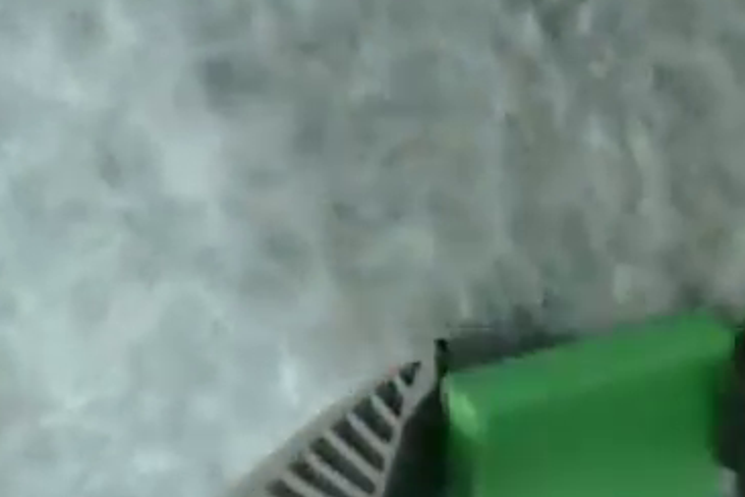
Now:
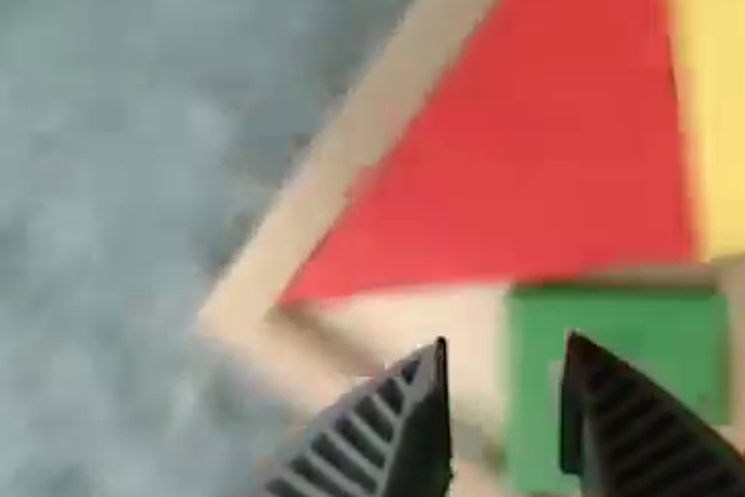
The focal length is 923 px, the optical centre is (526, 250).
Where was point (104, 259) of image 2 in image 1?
[632, 71]
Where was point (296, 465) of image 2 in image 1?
on the gripper
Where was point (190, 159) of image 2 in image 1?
out of view
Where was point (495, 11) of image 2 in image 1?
out of view
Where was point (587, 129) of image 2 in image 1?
out of view
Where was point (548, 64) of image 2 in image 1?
out of view
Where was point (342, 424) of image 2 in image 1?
on the gripper
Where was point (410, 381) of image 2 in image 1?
on the gripper
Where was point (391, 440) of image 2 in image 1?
on the gripper
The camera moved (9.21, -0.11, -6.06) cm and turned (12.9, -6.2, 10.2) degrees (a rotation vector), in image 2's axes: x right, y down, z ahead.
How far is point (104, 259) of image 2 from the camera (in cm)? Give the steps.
Match in image 1: (632, 71)
Lens distortion: small
Corrected for the turn = (632, 71) rotated by (-12.9, 6.2, -10.2) degrees = (716, 254)
Disparity in x = 716 - 104 = 612 px
Pixels from centre = 716 - 526 = 190 px
Depth = (focal length · move right - pixels from centre · move ahead) / disparity = (923 · 9.21 - 190 · (-6.06)) / 612 = (8500.83 - (-1151.4)) / 612 = 9652.23 / 612 = 15.8 cm
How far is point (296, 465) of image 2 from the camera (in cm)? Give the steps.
Match in image 1: it moves with the camera, so can't triangulate
Estimated depth ≈ 9.8 cm
